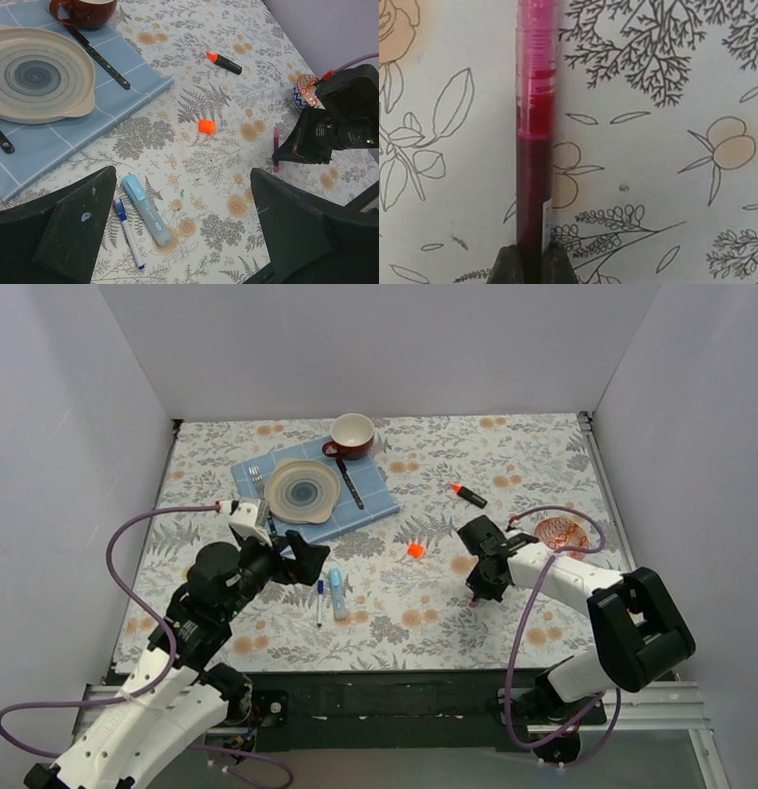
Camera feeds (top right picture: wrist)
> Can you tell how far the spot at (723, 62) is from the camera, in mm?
126 millimeters.
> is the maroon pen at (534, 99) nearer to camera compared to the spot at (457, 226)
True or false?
True
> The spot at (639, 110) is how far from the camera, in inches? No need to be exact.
The depth is 5 inches.
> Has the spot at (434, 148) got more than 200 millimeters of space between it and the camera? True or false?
False
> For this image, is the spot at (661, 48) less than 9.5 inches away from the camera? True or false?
True
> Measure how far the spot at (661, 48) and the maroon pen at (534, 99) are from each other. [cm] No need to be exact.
3 centimeters
